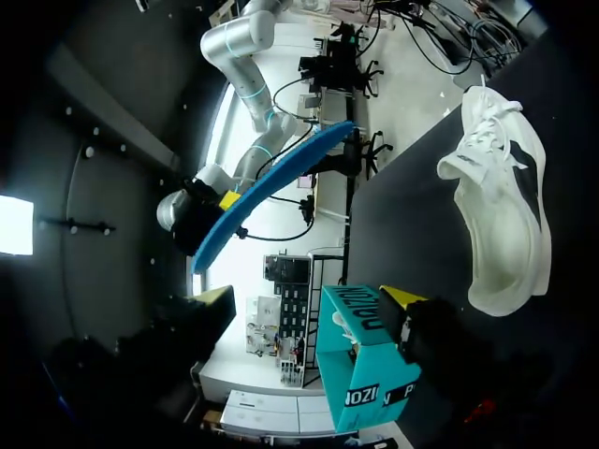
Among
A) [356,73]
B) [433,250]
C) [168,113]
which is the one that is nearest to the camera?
[433,250]

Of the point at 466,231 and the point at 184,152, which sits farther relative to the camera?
the point at 184,152

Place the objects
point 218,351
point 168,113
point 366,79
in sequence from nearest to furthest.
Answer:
point 366,79, point 168,113, point 218,351

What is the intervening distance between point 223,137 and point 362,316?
11.768ft

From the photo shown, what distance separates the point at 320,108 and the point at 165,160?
2.604 m

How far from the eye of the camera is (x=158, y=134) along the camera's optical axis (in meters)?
2.347

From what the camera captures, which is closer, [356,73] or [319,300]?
[356,73]

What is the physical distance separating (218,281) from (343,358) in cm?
290.3

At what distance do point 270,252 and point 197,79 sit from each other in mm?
3925

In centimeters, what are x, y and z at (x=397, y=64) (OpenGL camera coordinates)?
(110.2, 182.9, -156.0)

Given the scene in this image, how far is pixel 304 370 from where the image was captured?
272.8 cm

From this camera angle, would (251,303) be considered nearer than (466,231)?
No

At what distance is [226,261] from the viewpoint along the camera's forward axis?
9.862 feet

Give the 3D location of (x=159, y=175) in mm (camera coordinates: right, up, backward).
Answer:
(-2445, 767, -2650)

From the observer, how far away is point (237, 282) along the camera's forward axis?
2.987 m

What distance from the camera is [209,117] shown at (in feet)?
9.738

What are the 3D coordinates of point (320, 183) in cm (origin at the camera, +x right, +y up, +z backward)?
(29.1, 60.8, -324.0)

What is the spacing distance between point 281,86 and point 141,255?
3.981 meters

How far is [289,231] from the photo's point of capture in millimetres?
3099

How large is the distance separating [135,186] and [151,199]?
0.433 m

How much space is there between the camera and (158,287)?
259.2cm

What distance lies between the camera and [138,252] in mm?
2185

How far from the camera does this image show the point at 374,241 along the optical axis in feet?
2.065
